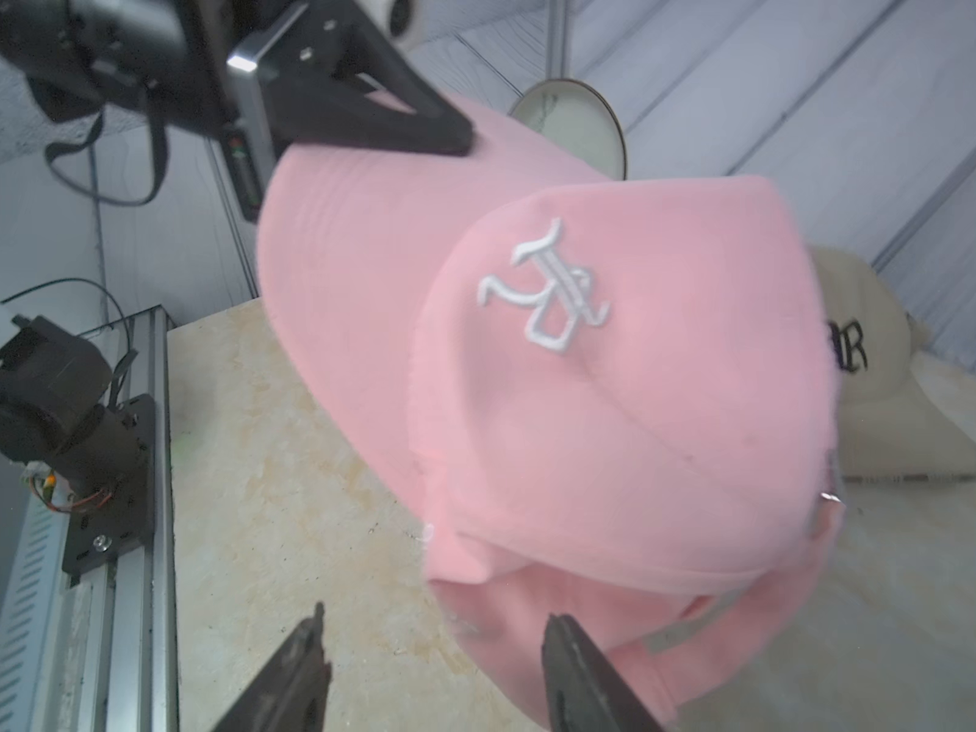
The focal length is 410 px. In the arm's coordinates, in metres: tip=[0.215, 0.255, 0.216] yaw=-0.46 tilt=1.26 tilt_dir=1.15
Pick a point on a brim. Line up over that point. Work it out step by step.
Brim: at (900, 443)
Where the gripper would land: below the picture
Offset right in the picture ≈ 0.310 m
Offset up in the picture ≈ 0.155 m
Picture right, in the arm's axes = (cos(yaw), sin(yaw)) = (cos(-0.46), sin(-0.46)) = (0.896, -0.444)
Picture up, in the arm's axes = (-sin(yaw), cos(yaw)) = (0.444, 0.896)
Move = offset right × picture right + offset up × picture up = 0.310 × (0.896, -0.444) + 0.155 × (0.444, 0.896) = (0.347, 0.001) m
New position = tip + move = (0.215, 0.255) + (0.347, 0.001) = (0.562, 0.256) m
Length of the move = √(0.347² + 0.001²) = 0.347 m
Already lined up (within 0.02 m)? 0.347 ≥ 0.02, so no
